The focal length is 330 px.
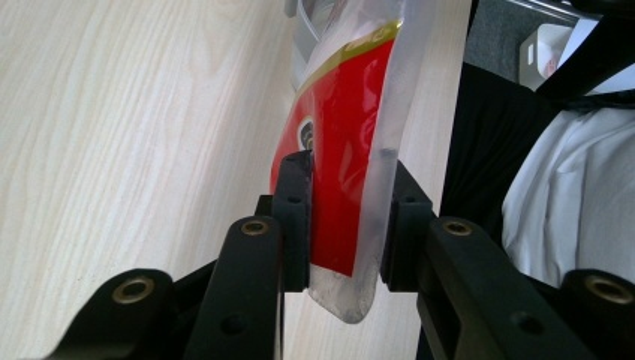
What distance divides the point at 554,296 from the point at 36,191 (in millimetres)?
350

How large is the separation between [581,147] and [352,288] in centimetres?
37.8

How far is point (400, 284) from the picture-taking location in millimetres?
90

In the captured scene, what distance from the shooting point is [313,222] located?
3.59 inches

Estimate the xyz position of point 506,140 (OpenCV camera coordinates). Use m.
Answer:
(0.241, -0.051, 0.411)

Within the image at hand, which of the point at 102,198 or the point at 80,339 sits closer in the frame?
the point at 80,339

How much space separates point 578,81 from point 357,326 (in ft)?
1.465

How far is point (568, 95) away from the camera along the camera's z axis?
465 mm

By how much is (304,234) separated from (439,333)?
1.53 inches

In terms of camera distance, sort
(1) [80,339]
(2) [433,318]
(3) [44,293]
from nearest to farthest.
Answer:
(1) [80,339], (2) [433,318], (3) [44,293]

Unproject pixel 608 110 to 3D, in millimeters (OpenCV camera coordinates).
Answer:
(338, -81, 374)

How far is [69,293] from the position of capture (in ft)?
0.849

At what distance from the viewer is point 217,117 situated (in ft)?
0.990

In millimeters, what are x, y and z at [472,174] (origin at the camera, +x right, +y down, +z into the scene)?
(195, -7, 408)

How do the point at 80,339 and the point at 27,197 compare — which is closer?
the point at 80,339

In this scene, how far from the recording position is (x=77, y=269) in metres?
0.263

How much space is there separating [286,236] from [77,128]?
0.291m

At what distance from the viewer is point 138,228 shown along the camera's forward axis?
0.275 metres

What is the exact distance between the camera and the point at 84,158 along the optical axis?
0.280 metres

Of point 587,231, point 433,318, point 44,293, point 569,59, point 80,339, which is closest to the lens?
point 80,339

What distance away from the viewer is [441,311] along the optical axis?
74 millimetres

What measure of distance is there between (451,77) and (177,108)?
10.89 inches

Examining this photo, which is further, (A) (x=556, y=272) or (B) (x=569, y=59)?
(B) (x=569, y=59)
